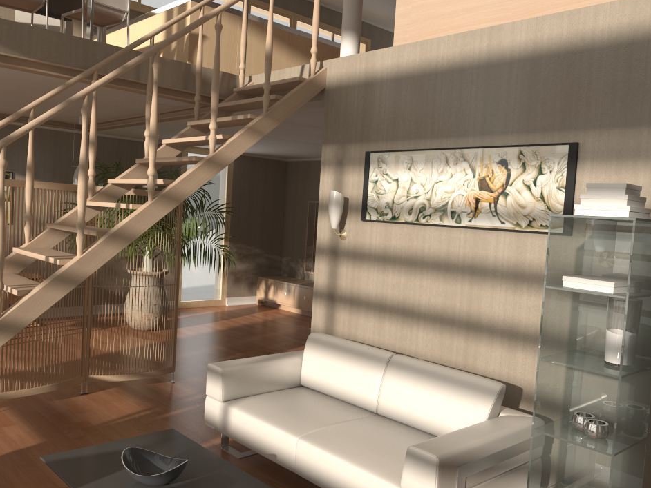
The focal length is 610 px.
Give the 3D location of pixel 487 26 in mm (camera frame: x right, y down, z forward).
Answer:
(1017, -1365, 3852)

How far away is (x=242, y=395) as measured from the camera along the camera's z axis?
12.3 feet

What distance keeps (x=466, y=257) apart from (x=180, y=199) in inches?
71.8

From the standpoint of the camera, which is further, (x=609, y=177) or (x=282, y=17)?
(x=282, y=17)

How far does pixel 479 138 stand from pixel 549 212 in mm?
640

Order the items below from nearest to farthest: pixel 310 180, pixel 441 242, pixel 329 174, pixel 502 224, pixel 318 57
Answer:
pixel 502 224
pixel 441 242
pixel 329 174
pixel 318 57
pixel 310 180

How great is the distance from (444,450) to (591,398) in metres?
0.82

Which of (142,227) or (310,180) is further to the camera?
(310,180)

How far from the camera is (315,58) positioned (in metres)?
4.58

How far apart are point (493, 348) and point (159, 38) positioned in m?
4.98

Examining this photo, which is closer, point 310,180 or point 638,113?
point 638,113

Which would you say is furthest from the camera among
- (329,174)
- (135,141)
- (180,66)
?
(135,141)

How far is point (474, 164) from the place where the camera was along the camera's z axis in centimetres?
366

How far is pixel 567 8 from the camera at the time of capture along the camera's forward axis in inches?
137

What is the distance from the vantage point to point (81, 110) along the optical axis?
137 inches

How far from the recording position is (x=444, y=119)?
151 inches

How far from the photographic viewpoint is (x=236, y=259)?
31.9 ft

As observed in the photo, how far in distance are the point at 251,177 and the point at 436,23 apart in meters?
5.97

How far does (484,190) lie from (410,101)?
2.80ft

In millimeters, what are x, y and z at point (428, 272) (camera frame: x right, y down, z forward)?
(658, 186, 3923)

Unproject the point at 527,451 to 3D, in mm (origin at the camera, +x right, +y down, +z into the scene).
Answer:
(993, 1018, 2993)

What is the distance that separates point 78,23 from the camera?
7.81 meters

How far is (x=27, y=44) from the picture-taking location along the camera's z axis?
4.22 m
